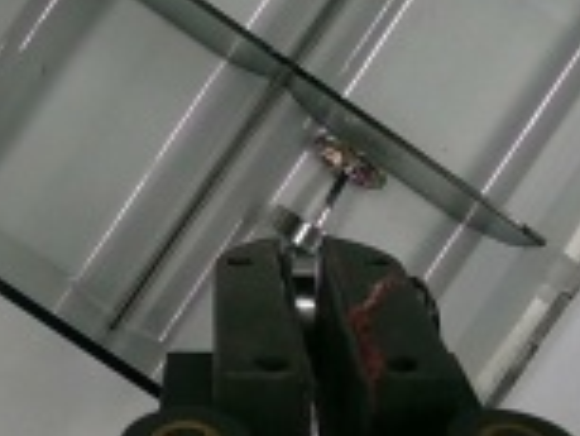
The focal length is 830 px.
### Is it pixel <373, 5> or pixel <578, 255> that's closer to the camera? Format: JSON
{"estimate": "pixel <578, 255>"}

### What depth would a depth sensor at the camera report for pixel <525, 233> (inches)? Format: JSON
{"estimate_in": 6.3}

### How far is pixel <66, 172> from where the picture was taken (inches)? Format: JSON
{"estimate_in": 6.8}

### Please report the distance between the lens and the small silver cufflink near <343, 168>. Report lengths in inches. Format: JSON
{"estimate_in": 7.0}

### what depth is pixel <77, 20> at
Report lengths in inches. Format: JSON
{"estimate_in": 6.8}

